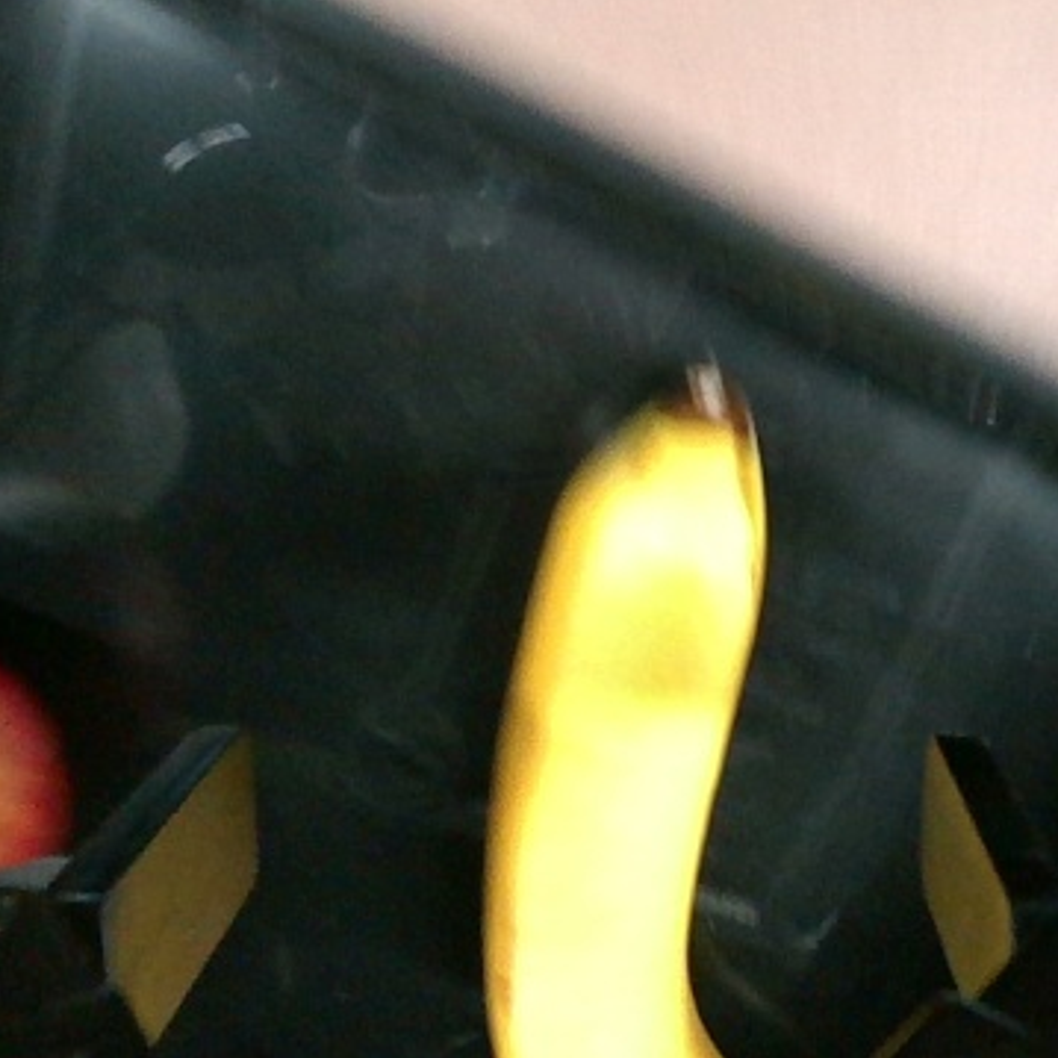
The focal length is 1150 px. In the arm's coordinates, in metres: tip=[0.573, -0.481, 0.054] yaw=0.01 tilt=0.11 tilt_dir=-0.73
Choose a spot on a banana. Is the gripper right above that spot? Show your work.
Banana: pixel (626, 711)
Spot straight below the gripper: (586, 735)
Error right in the image ≈ 0.006 m
Error up in the image ≈ 0.004 m
Image right, in the arm's axes = (cos(yaw), sin(yaw)) = (cos(0.01), sin(0.01)) = (1.000, 0.010)
Image up, in the arm's axes = (-sin(yaw), cos(yaw)) = (-0.010, 1.000)
Move = error right × image right + error up × image up = 0.006 × (1.000, 0.010) + 0.004 × (-0.010, 1.000) = (0.006, 0.004) m
New position = tip + move = (0.573, -0.481) + (0.006, 0.004) = (0.579, -0.477) m
Length of the move = √(0.006² + 0.004²) = 0.007 m
Lined up (within 0.02 m)? 0.007 < 0.02, so yes
